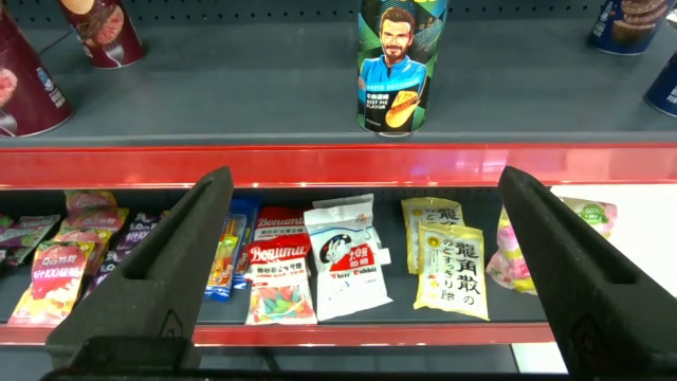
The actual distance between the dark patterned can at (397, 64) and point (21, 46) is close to 13 in.
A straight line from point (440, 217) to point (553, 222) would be 27 in long.
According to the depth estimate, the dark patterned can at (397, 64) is 11 in from the camera.
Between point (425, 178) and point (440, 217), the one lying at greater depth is point (440, 217).
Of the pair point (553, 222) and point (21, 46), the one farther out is point (21, 46).
